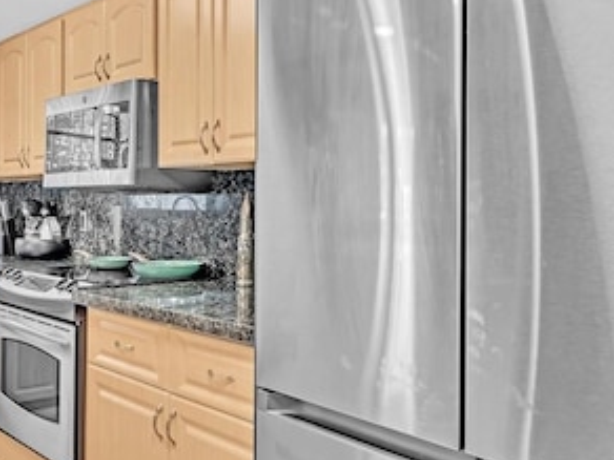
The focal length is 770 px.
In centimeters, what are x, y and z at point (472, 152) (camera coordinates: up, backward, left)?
(11, -115, -24)

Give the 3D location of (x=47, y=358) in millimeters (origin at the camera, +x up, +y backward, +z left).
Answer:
(-474, -2798, 963)

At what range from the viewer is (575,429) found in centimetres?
103

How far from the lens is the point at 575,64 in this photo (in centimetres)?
103

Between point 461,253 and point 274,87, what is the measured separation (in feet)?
1.84

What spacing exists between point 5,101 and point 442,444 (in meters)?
3.53

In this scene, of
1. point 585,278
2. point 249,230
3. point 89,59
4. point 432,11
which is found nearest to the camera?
point 585,278

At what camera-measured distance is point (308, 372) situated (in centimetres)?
143

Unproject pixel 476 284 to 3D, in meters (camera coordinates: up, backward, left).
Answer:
(-0.08, -1.14, -0.24)

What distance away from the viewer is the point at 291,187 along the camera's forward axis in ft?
4.83

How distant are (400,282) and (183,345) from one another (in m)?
1.06

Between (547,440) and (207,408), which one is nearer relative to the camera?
(547,440)

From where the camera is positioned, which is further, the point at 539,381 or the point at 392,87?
the point at 392,87

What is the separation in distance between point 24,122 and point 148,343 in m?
2.04

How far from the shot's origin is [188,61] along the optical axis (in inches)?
108

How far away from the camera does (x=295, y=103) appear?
4.80 ft

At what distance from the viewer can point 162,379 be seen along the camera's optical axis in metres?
2.24

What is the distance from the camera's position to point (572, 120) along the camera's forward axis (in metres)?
1.04

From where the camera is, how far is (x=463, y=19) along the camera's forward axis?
1.16 metres

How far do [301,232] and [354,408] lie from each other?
335 millimetres

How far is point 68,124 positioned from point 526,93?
2.63 metres

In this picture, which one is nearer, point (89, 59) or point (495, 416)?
point (495, 416)

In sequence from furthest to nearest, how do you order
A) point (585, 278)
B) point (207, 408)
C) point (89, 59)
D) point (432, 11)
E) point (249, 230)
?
point (89, 59), point (249, 230), point (207, 408), point (432, 11), point (585, 278)
